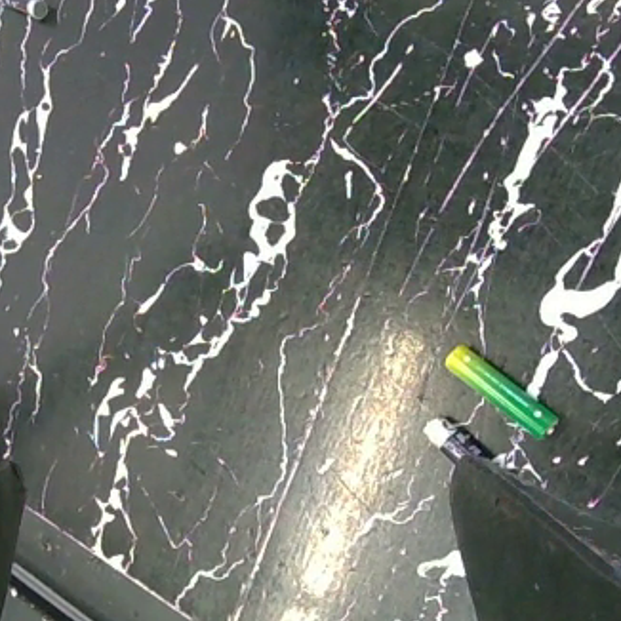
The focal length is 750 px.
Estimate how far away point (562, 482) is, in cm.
25.6
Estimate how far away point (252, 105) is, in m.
0.330
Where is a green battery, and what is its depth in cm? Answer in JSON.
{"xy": [475, 372], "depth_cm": 26.5}
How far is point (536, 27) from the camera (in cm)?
26.9
